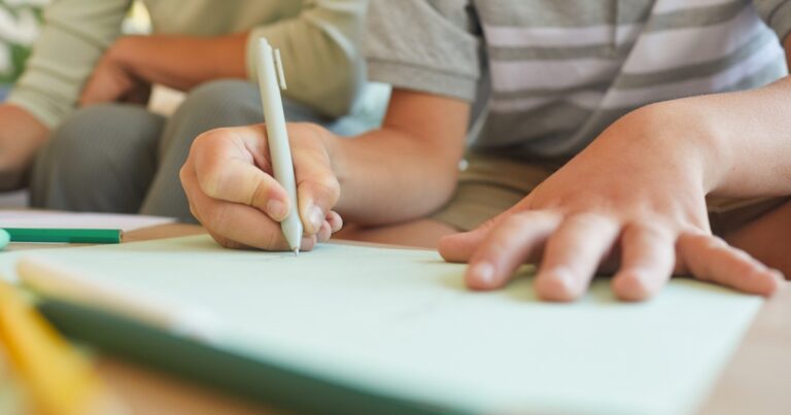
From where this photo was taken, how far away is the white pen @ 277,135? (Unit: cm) 78.7 cm.
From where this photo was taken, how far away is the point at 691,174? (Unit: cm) 70.5 cm.
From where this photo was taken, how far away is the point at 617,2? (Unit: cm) 102.6 cm.
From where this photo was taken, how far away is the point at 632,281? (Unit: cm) 60.7 cm.
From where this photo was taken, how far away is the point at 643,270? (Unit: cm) 62.0 cm.
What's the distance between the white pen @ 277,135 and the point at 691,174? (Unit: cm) 25.3 cm.
